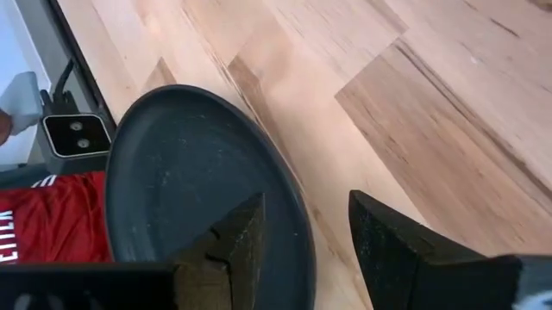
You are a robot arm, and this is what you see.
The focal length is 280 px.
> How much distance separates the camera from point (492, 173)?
roughly 4.7 in
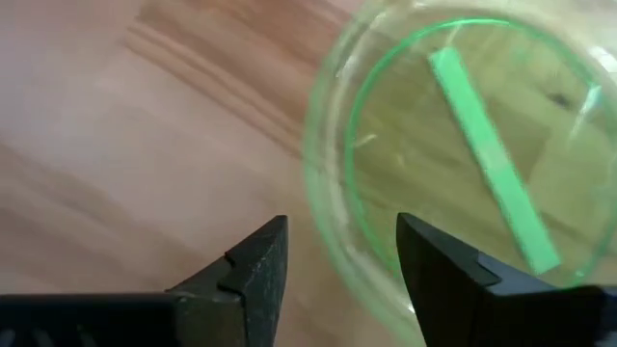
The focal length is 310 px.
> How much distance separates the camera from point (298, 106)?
roughly 4.9 in
